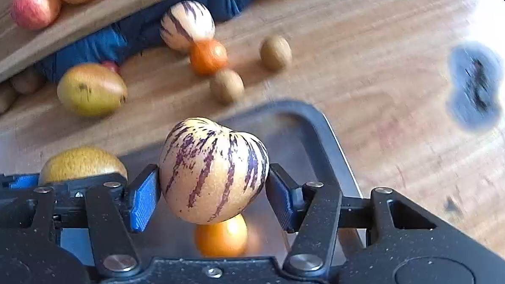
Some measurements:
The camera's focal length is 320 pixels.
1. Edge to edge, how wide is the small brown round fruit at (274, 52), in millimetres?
26 millimetres.
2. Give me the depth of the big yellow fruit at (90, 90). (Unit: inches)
11 inches.
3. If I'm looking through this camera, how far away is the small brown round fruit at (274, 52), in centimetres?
25 centimetres.
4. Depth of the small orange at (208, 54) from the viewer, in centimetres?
28 centimetres.
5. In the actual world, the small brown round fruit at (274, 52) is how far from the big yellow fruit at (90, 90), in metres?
0.17 metres.
